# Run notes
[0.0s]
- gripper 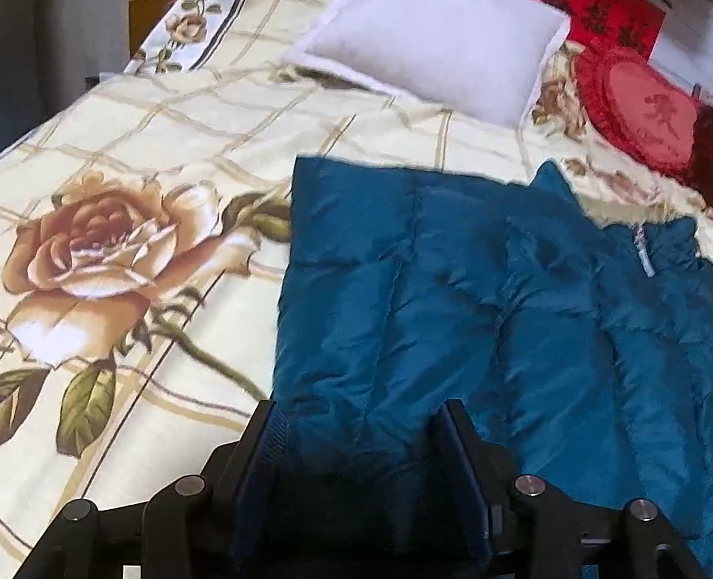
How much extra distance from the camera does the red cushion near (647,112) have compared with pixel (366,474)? It's 59.4 cm deeper.
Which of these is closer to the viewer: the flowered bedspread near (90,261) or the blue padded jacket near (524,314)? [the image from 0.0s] It looks like the blue padded jacket is nearer.
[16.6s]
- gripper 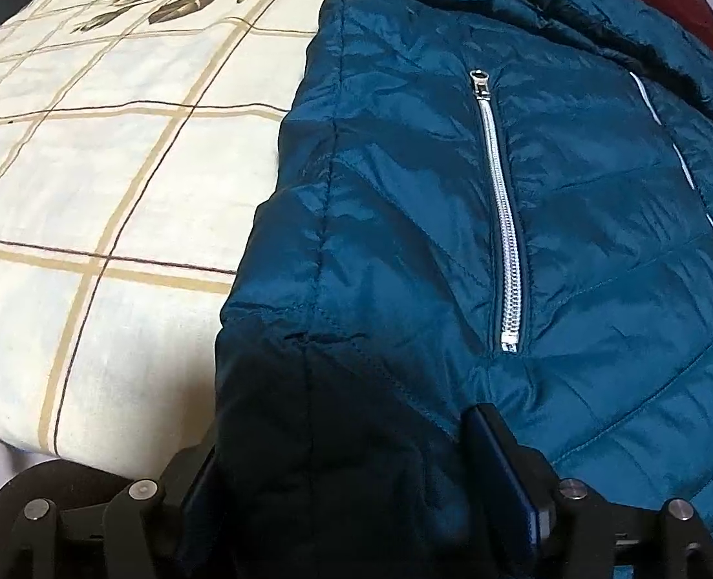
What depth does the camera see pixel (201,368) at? Looks like 12.5 cm.
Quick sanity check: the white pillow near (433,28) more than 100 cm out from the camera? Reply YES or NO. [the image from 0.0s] NO
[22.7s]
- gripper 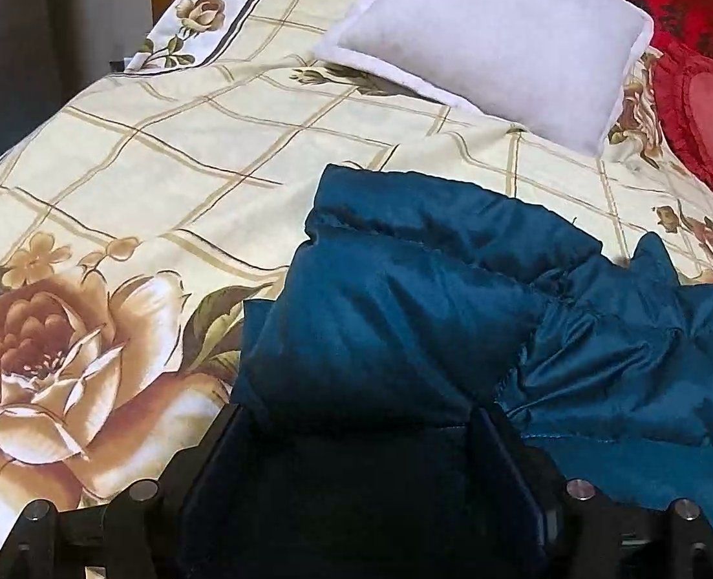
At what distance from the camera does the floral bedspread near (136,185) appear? That's 24.6 cm.
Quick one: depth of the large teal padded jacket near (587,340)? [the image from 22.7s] I'd estimate 11.2 cm.
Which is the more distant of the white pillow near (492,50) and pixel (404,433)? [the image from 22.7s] The white pillow near (492,50) is deeper.
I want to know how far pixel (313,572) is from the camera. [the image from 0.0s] Roughly 9.3 cm.
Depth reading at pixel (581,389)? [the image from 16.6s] It's 11.2 cm away.
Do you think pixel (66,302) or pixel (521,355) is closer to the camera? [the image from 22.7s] Pixel (521,355), by the look of it.
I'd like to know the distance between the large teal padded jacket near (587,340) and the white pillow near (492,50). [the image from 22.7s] Approximately 42.4 cm.
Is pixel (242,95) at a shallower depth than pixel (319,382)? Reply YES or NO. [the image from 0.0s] NO
